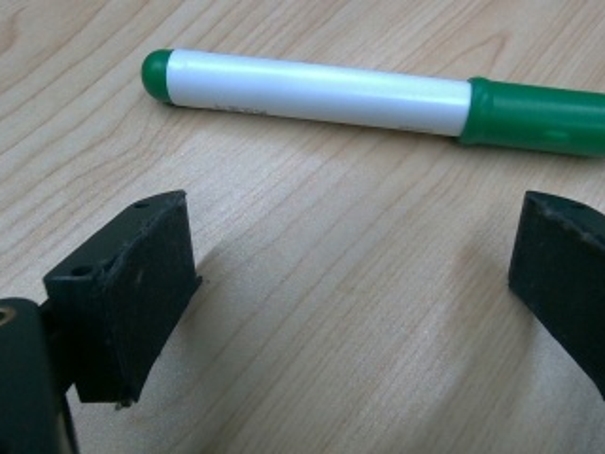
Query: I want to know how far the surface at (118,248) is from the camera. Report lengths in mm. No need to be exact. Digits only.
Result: 62
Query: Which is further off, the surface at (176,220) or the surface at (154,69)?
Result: surface at (154,69)
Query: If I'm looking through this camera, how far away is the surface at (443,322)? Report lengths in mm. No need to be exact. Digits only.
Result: 95
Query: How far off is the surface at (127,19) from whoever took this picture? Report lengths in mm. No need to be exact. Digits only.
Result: 141
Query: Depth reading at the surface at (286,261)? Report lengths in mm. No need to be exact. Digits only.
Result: 103
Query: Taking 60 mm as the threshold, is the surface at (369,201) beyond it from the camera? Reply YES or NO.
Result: YES
